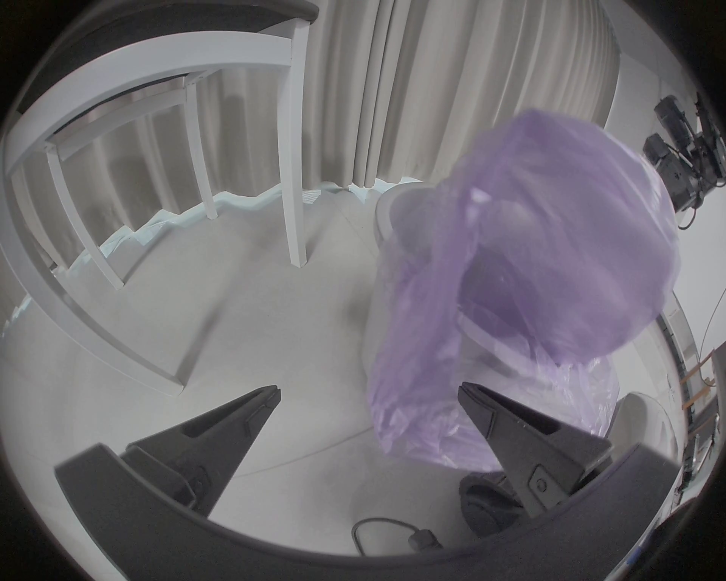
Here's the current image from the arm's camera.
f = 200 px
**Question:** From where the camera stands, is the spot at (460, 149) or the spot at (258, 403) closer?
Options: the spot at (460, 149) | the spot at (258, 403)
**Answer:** the spot at (258, 403)

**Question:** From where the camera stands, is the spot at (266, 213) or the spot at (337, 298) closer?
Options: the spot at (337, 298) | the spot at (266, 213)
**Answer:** the spot at (337, 298)

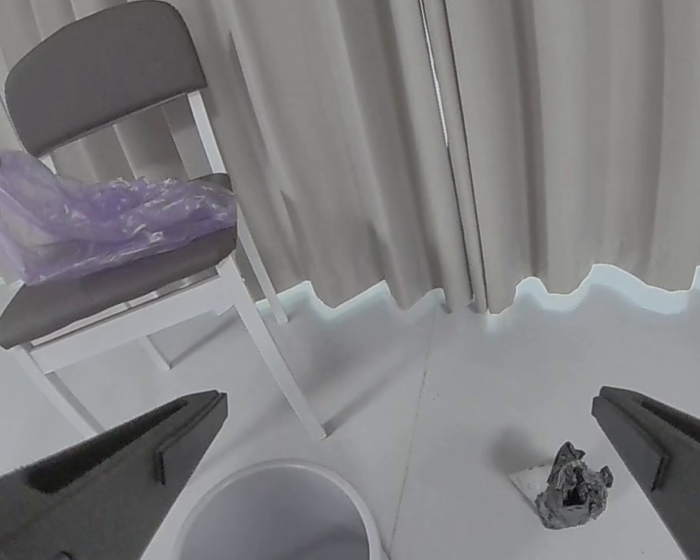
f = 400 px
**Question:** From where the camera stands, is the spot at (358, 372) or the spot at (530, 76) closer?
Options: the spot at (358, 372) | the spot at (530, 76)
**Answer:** the spot at (530, 76)

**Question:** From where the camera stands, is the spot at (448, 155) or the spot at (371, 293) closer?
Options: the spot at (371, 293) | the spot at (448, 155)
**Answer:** the spot at (448, 155)

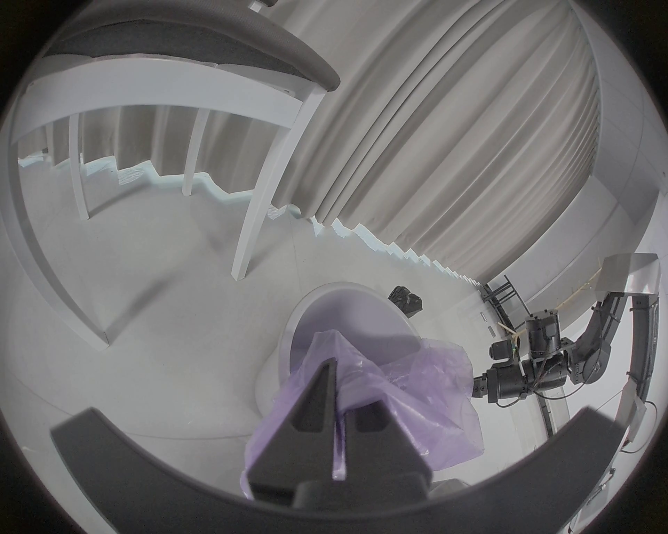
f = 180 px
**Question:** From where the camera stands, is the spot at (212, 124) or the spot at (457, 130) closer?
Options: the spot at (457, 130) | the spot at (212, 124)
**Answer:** the spot at (212, 124)

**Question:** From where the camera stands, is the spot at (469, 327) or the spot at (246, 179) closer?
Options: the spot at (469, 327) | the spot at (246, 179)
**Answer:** the spot at (246, 179)

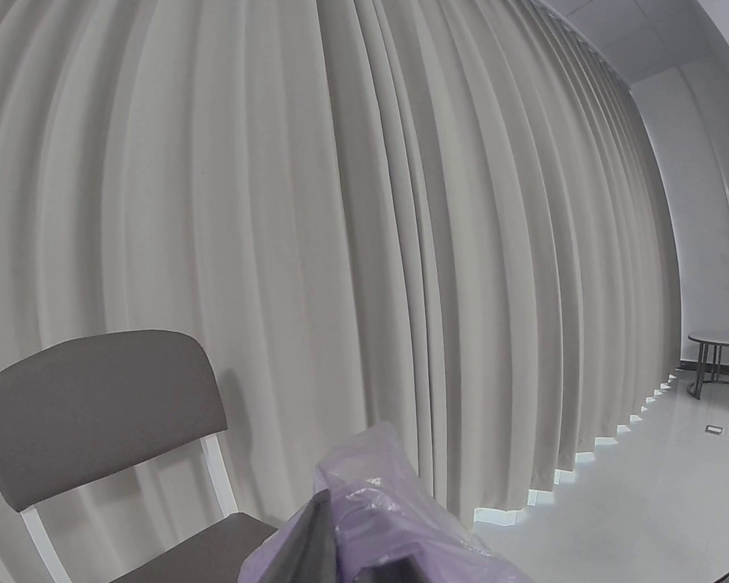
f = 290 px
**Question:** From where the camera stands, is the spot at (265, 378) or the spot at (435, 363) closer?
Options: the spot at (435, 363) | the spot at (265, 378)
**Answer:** the spot at (265, 378)

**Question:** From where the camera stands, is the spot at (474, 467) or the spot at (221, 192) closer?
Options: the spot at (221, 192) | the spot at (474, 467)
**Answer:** the spot at (221, 192)

